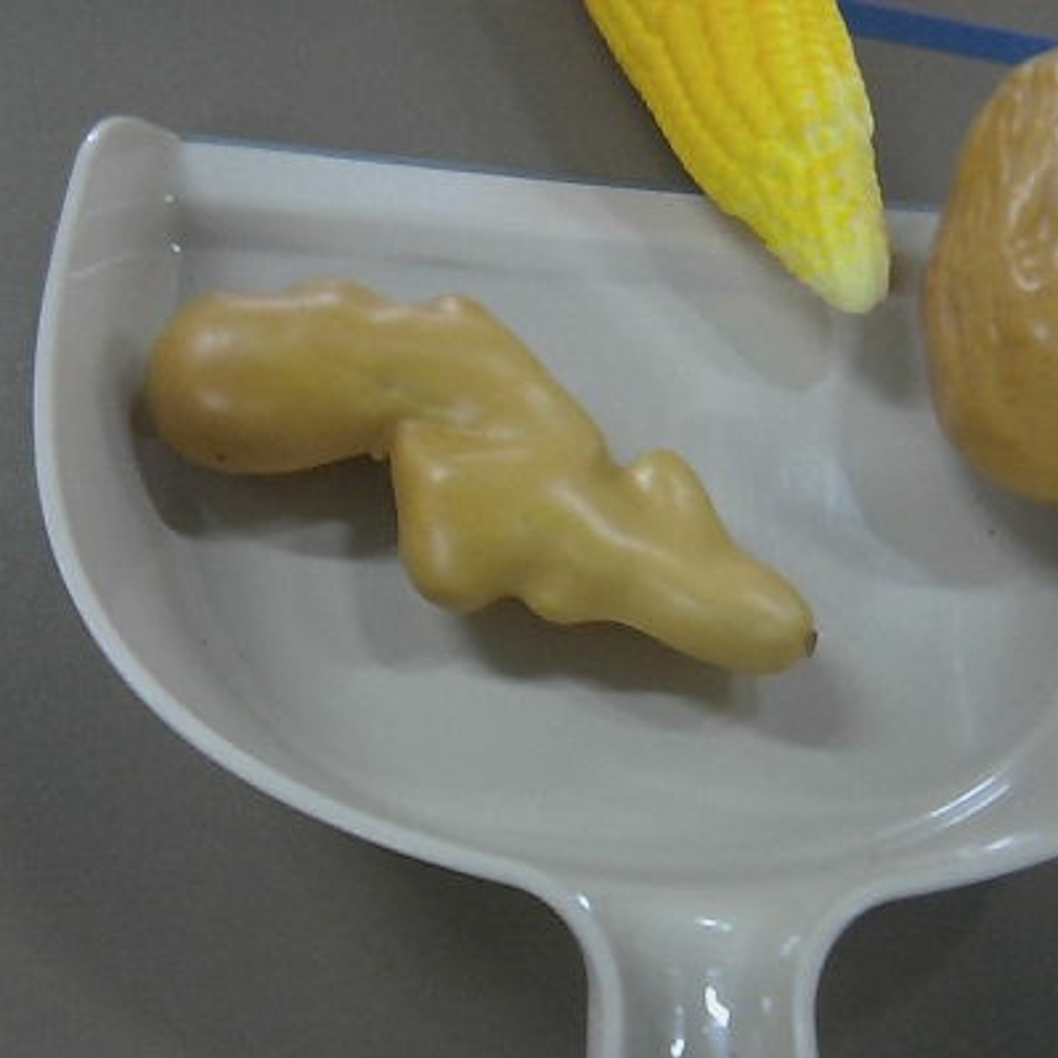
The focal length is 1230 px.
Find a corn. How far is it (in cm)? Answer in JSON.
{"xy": [754, 94], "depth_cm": 25.0}
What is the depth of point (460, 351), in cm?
23.3
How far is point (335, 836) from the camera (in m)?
0.231
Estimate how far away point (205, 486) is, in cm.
24.6
